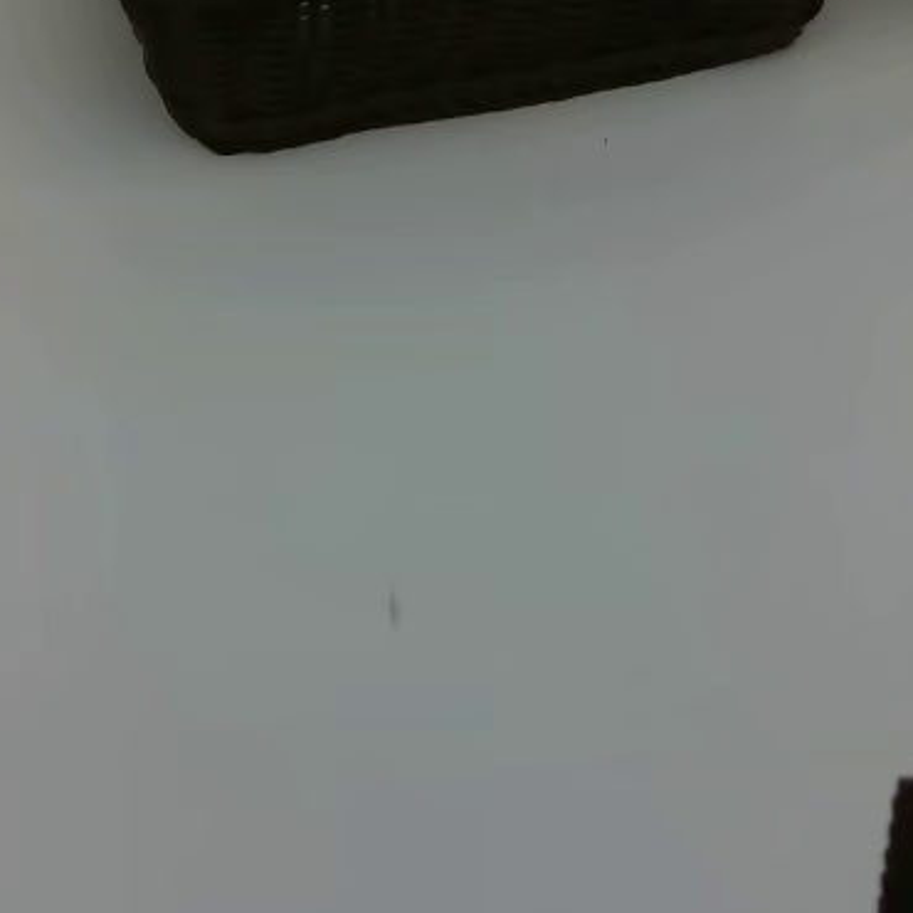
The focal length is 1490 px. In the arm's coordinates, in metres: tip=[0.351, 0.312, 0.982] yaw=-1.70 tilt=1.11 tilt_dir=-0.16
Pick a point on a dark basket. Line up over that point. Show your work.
Dark basket: at (484, 23)
Going straight down, the gripper lands: below the image
Gap right in the image ≈ 0.051 m
Gap up in the image ≈ 0.366 m
Image right, in the arm's axes = (cos(yaw), sin(yaw)) = (cos(-1.70), sin(-1.70)) = (-0.129, -0.992)
Image up, in the arm's axes = (-sin(yaw), cos(yaw)) = (0.992, -0.129)
Move = gap right * image right + gap up * image up = 0.051 * (-0.129, -0.992) + 0.366 * (0.992, -0.129) = (0.356, -0.098) m
Target = tip + move = (0.351, 0.312) + (0.356, -0.098) = (0.707, 0.214) m
Length of the move = sqrt(0.356^2 + (-0.098)^2) = 0.369 m
Lined up to begin with (within 0.02 m)? 0.369 >= 0.02, so no
